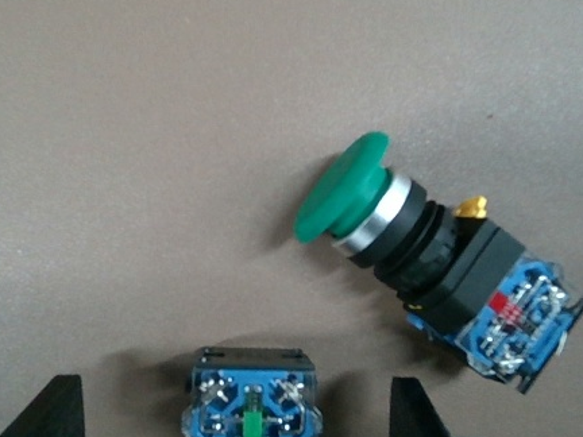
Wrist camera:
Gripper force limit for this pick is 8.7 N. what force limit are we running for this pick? 8.7 N
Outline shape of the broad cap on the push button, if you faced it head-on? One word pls Round
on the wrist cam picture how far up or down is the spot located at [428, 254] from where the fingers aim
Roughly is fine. up 5 centimeters
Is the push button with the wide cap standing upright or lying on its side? It's lying on its side.
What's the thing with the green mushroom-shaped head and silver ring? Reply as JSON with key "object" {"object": "push button switch"}
